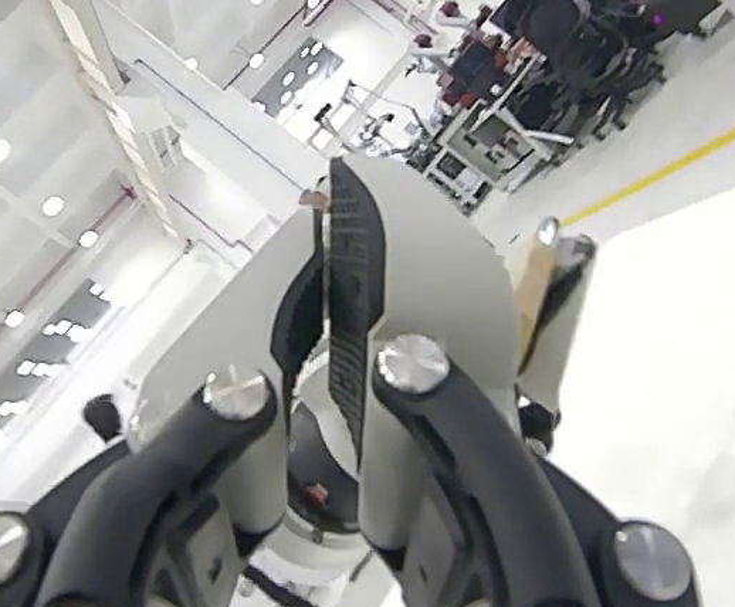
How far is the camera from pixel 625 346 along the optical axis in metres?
0.533

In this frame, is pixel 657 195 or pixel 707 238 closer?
pixel 707 238

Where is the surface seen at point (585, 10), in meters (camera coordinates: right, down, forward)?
(1.241, -1.678, 3.804)

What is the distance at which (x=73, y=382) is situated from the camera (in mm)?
5509

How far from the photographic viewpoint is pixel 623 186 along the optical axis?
3.279 meters

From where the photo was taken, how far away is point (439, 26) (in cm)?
524.2

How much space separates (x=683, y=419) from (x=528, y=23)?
4.027 m

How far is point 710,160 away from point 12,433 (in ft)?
17.264

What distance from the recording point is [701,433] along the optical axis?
0.395 m

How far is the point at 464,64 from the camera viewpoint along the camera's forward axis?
4603 millimetres

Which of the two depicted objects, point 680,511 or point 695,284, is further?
point 695,284

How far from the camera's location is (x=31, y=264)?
5.468m

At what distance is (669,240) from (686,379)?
0.177 metres

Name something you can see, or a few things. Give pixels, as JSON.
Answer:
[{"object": "thin metal key", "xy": [315, 199]}]

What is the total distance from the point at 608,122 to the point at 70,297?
436.2 cm

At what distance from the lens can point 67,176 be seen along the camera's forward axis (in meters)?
4.994

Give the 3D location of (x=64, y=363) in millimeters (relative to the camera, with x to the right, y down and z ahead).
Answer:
(-2546, 492, 5541)
